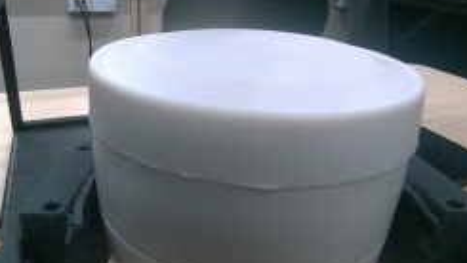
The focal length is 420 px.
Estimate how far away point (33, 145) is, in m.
0.44
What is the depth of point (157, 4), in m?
1.78
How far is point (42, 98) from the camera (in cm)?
61.9
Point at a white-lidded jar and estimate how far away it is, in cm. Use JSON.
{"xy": [254, 157], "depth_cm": 5.6}
